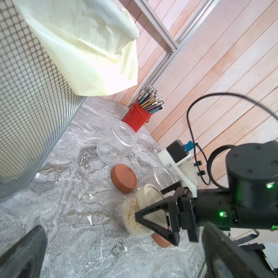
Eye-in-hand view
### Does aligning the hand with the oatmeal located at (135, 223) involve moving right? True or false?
true

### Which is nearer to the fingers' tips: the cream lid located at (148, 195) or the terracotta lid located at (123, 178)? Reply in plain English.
Between the cream lid located at (148, 195) and the terracotta lid located at (123, 178), my fingertips are closest to the cream lid.

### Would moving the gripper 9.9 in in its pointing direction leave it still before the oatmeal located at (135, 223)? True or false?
false

